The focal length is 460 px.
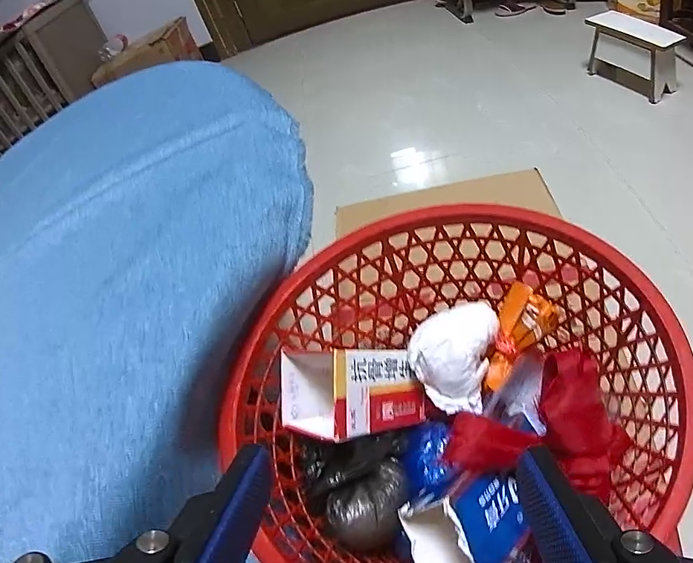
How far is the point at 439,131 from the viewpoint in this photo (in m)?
1.315

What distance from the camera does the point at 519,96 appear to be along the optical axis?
52.58 inches

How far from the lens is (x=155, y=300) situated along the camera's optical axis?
0.746 feet

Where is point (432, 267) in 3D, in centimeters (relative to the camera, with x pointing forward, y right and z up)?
(29.7, 5.6, 0.9)

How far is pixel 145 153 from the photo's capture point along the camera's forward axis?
35.7 cm

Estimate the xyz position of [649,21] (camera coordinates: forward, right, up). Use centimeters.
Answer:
(150.8, 133.6, 125.9)

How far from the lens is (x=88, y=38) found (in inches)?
75.17

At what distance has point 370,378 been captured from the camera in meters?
0.251

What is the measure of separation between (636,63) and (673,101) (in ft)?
0.583

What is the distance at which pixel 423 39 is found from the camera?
5.949 ft

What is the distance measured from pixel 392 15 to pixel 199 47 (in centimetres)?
109.6

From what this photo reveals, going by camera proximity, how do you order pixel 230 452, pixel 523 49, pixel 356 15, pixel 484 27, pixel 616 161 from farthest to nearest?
1. pixel 356 15
2. pixel 484 27
3. pixel 523 49
4. pixel 616 161
5. pixel 230 452

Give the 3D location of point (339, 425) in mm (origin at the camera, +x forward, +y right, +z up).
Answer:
(232, -4, -75)

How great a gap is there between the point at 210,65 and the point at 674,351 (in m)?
0.510

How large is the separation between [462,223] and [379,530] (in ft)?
0.610

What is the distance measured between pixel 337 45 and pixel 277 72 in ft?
1.039

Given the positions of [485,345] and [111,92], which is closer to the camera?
[485,345]

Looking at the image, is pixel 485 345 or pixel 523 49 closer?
pixel 485 345

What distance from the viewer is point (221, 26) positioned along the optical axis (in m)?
2.242

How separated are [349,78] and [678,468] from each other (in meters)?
1.818

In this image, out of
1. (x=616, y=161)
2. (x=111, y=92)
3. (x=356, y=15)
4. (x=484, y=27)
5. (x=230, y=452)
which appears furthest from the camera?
(x=356, y=15)

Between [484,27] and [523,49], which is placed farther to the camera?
[484,27]

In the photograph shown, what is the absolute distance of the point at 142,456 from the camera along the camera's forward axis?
0.575 ft
